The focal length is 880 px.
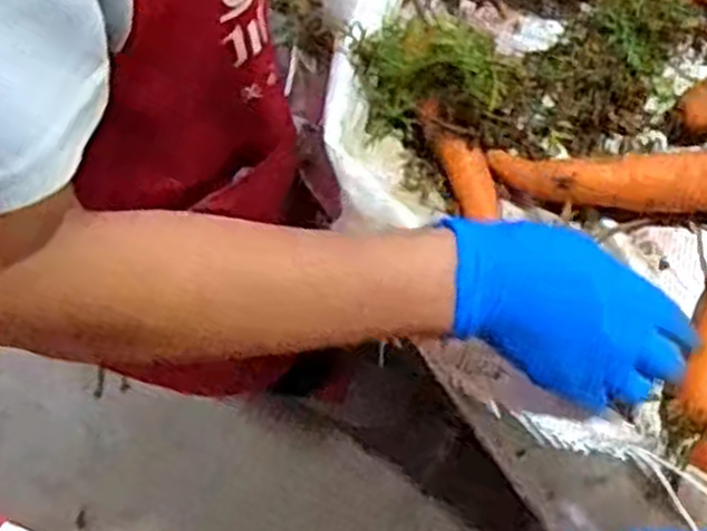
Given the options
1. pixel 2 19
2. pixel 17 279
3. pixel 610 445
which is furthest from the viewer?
pixel 610 445

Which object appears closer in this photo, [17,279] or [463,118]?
[17,279]

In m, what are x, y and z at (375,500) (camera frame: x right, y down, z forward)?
(0.036, 0.325, 1.286)

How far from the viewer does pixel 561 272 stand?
41.8 centimetres

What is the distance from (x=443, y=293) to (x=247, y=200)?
0.222 meters

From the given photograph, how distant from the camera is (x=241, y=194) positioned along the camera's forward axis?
1.933 ft

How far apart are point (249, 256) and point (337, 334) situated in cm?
5.9

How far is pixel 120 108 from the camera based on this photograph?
464mm

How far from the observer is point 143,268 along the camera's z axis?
38.6 centimetres

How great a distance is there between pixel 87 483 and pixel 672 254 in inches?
40.59

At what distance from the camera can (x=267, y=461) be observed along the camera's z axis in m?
1.304

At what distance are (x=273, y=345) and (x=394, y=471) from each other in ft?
2.993

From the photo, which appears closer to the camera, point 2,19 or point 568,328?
point 2,19

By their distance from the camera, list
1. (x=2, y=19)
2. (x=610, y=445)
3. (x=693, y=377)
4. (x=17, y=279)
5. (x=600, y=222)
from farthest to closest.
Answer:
(x=600, y=222), (x=693, y=377), (x=610, y=445), (x=17, y=279), (x=2, y=19)

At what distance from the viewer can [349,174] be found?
1.775 feet

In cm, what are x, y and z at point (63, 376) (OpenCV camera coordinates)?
(-43.1, 16.1, 145.0)

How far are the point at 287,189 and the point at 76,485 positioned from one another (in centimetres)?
85.3

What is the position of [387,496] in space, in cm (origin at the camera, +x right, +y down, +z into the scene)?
(5.3, 32.1, 128.5)

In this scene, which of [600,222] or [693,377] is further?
[600,222]

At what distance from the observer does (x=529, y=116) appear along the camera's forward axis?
0.567 metres

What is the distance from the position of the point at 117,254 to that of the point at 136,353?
5.2cm

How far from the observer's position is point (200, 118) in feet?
1.728

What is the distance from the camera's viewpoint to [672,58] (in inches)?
22.32
